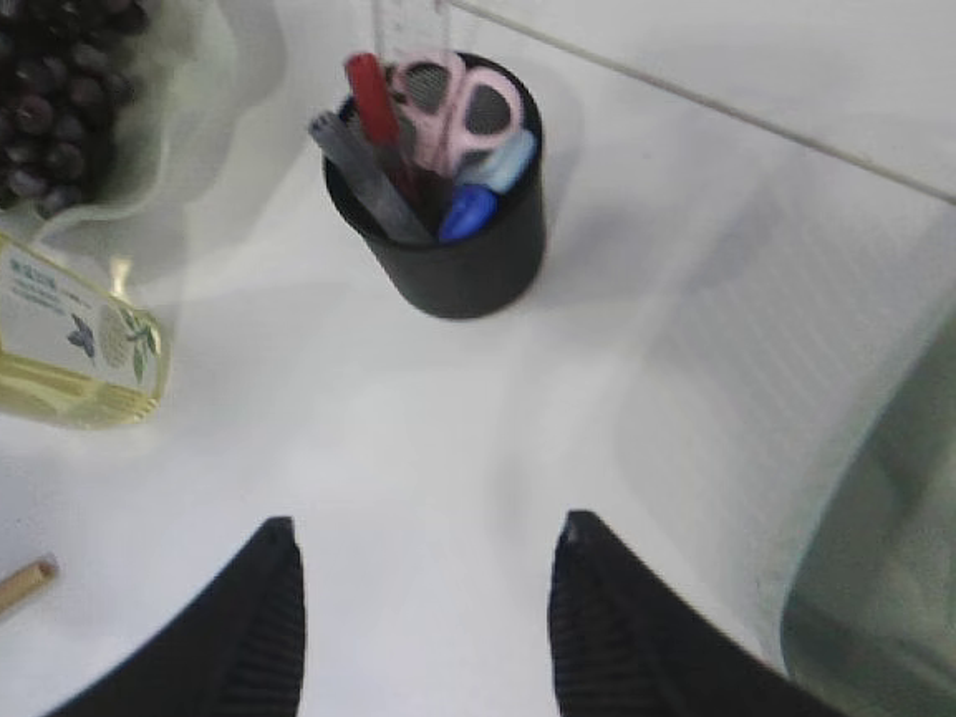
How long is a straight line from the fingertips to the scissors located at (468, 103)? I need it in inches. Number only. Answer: 8.8
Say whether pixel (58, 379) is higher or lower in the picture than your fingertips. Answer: higher
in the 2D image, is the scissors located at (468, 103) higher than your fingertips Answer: yes
